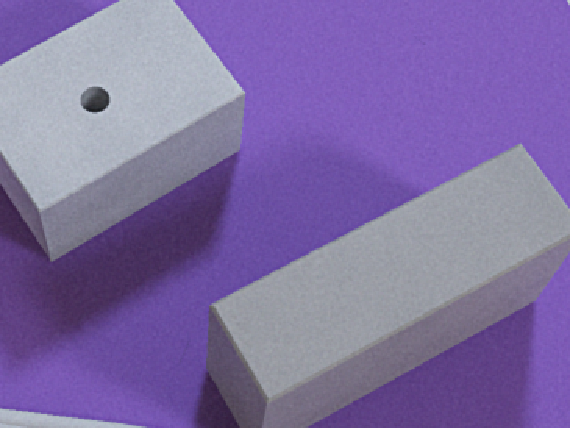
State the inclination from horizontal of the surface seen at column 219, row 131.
90°
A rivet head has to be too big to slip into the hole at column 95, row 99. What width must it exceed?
0.8 centimeters
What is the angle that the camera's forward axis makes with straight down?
24°
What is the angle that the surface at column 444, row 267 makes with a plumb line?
90°
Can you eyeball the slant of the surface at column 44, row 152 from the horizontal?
0°
